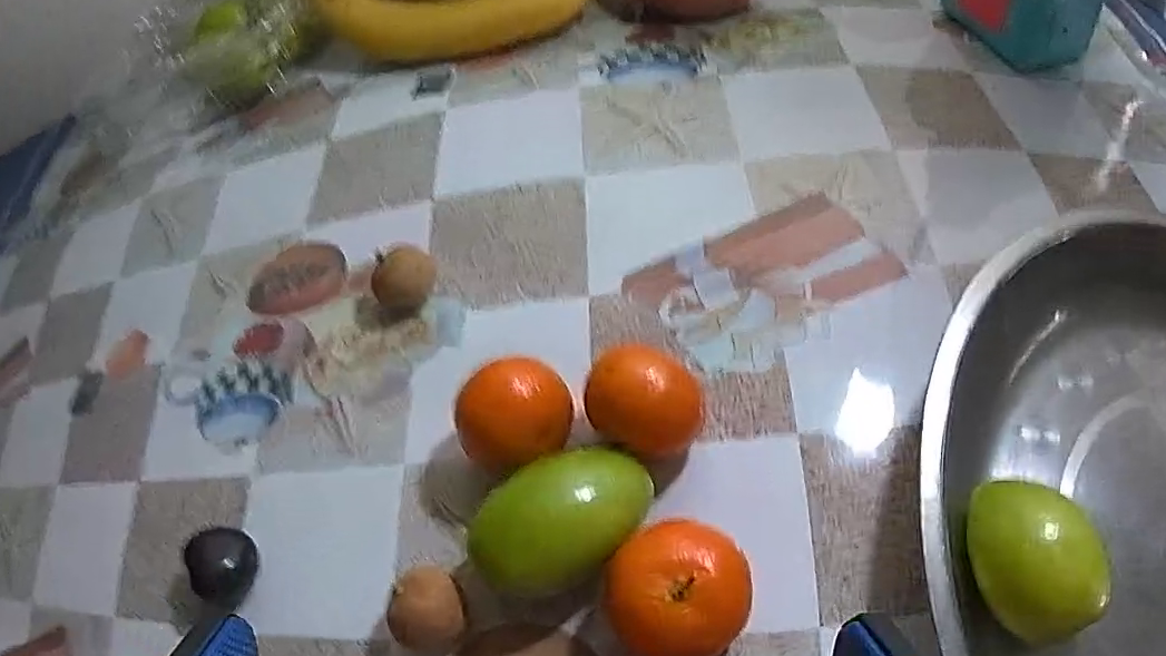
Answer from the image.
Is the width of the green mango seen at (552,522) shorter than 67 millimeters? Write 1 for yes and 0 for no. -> 1
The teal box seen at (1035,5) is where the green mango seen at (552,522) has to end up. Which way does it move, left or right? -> right
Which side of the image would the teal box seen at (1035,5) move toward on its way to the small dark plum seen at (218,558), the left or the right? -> left
